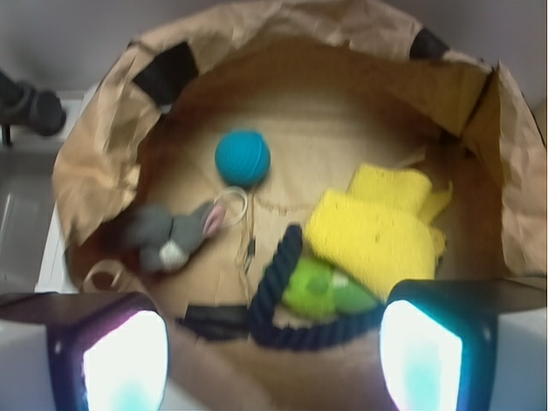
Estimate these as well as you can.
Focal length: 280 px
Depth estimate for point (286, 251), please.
Looks like 19.8 cm.
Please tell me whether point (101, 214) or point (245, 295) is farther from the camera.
Point (245, 295) is further.
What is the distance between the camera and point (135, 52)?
Somewhere near 14.6 cm.
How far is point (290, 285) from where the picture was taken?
The camera is 18.9 cm from point (290, 285).
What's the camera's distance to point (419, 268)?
It's roughly 16.7 cm from the lens.
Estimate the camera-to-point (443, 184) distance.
I'd estimate 21.7 cm.
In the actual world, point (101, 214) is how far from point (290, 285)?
Just about 12.2 cm.
